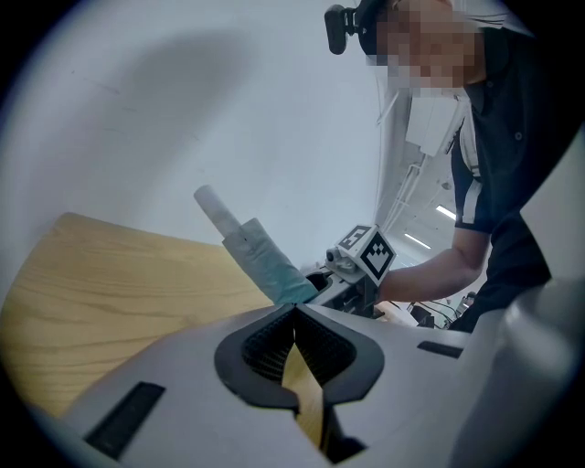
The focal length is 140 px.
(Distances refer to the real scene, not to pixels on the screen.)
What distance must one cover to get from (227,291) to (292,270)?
18.1 cm

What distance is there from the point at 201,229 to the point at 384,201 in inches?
183.52

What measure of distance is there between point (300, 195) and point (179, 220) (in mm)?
506

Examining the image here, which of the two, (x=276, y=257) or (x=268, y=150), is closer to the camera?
(x=276, y=257)

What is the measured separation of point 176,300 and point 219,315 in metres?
0.074

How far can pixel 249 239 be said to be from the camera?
16.3cm

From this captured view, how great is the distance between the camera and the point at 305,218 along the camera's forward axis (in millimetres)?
796

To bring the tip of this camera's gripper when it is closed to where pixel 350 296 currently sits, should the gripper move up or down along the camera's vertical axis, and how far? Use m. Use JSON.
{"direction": "down", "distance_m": 0.036}

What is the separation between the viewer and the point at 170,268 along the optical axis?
0.216 meters

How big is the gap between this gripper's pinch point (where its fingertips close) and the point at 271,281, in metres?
0.067

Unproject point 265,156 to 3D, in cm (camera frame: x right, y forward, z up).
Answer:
(-8.8, 41.2, 25.4)

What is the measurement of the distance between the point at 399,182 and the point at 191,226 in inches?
169.64

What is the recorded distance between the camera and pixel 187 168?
0.263 m

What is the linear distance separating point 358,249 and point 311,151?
0.548 metres

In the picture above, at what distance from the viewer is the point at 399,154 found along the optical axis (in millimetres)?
2181

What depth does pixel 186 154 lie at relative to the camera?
24.6 centimetres

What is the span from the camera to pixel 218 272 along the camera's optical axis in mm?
310

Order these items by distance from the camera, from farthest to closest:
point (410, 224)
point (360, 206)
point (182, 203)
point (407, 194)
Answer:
1. point (410, 224)
2. point (407, 194)
3. point (360, 206)
4. point (182, 203)

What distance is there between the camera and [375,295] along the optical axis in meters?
0.182

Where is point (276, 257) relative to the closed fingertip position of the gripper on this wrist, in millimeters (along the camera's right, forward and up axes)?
(-28, 64, 24)

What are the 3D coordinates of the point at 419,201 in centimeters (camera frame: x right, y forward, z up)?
(421.1, 358.8, 109.2)

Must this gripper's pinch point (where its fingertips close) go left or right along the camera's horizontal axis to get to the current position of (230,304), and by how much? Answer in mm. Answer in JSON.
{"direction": "left", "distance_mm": 127}

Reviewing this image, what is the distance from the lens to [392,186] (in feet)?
11.048

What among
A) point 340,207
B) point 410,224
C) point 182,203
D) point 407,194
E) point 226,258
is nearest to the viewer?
point 182,203

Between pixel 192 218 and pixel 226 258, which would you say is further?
pixel 226 258

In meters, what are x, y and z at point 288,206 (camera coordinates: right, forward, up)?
(-0.019, 0.625, 0.129)

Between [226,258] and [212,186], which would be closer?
[212,186]
